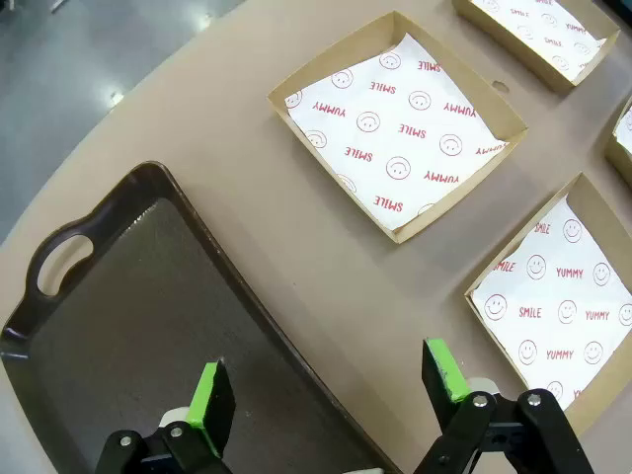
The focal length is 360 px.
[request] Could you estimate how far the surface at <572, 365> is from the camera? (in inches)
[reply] 8.2 in, roughly.
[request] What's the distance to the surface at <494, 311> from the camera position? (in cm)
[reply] Close to 22.5 cm.
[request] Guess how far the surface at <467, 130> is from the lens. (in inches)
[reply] The surface at <467, 130> sits about 9.8 in away.
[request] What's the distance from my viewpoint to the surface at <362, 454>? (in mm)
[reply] About 220 mm.
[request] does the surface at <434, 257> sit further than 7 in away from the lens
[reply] Yes
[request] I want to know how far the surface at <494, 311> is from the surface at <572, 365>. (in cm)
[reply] Estimated: 8.4 cm.
